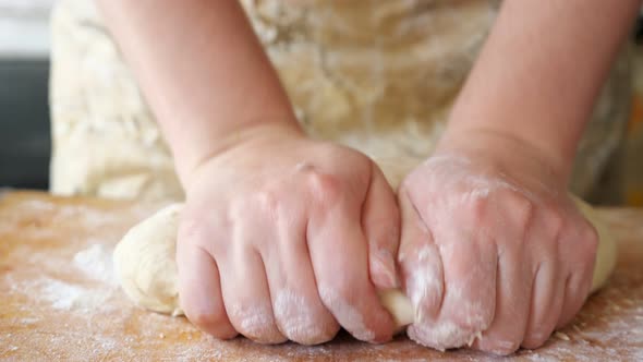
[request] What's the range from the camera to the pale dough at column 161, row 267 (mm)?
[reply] 431 mm
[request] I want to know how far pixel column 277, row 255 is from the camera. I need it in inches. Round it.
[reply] 15 in
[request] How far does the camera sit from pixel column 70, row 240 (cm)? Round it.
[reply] 53 cm
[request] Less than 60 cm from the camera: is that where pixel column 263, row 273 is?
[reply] Yes
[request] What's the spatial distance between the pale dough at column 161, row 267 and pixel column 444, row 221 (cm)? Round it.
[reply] 13 cm
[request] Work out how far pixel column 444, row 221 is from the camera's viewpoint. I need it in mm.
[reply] 401 mm
